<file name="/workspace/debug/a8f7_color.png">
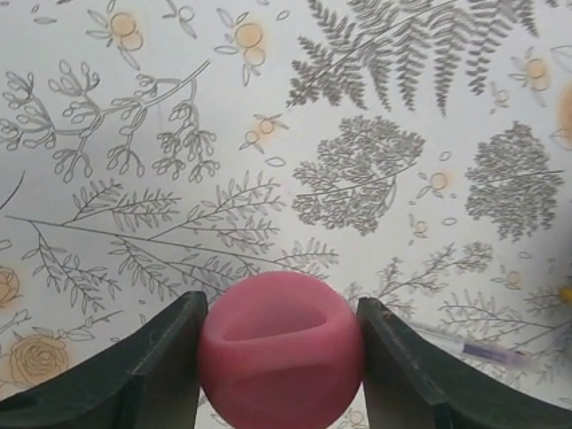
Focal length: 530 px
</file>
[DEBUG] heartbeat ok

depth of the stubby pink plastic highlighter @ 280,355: 0.118 m
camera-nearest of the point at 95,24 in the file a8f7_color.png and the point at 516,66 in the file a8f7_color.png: The point at 95,24 in the file a8f7_color.png
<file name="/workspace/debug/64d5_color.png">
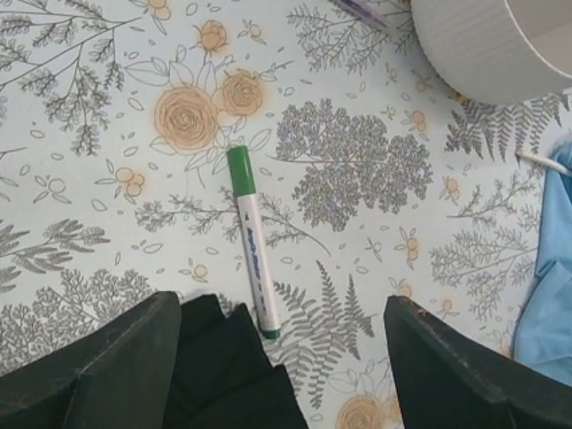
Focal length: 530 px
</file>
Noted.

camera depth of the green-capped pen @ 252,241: 0.327 m
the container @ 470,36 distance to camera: 0.342 m
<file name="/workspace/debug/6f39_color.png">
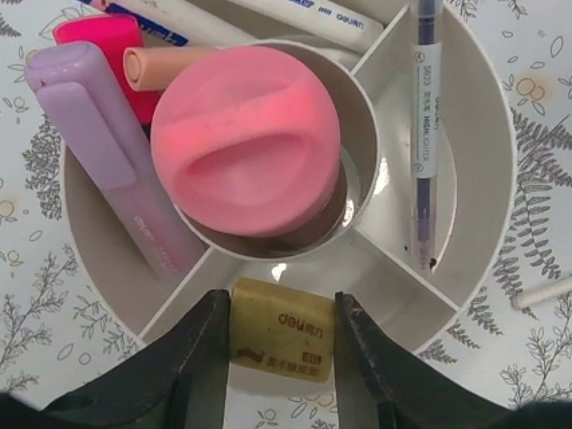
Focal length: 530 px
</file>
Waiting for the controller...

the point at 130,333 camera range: 0.170 m
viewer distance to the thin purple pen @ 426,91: 0.177 m
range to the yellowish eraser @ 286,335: 0.142 m
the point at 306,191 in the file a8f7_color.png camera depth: 0.266 m
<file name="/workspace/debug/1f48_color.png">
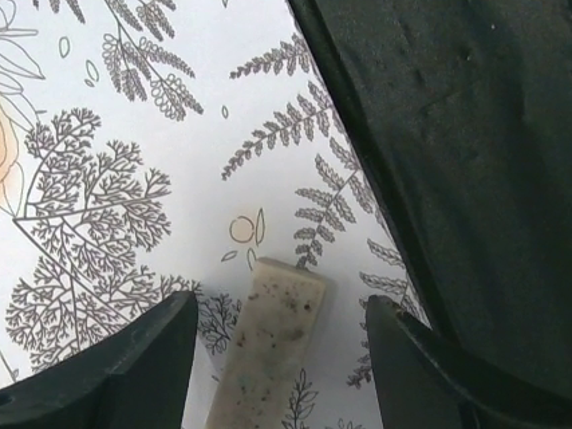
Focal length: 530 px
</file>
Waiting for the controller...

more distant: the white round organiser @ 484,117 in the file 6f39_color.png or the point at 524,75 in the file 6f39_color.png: The point at 524,75 in the file 6f39_color.png
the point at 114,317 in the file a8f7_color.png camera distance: 0.253 m
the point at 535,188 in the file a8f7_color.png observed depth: 0.291 m
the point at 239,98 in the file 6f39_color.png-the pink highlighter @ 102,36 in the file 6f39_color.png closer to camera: The point at 239,98 in the file 6f39_color.png
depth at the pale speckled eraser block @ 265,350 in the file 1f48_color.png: 0.142 m
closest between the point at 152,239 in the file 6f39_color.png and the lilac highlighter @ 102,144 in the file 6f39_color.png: The lilac highlighter @ 102,144 in the file 6f39_color.png
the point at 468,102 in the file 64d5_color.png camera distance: 0.424 m
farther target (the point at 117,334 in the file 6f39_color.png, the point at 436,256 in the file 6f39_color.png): The point at 117,334 in the file 6f39_color.png
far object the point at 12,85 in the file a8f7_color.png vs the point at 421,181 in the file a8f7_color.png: The point at 421,181 in the file a8f7_color.png
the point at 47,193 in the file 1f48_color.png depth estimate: 0.153 m
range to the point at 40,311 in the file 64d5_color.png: 0.280 m
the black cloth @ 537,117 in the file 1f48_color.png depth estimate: 0.146 m
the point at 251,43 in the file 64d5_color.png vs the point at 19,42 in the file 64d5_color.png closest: The point at 19,42 in the file 64d5_color.png
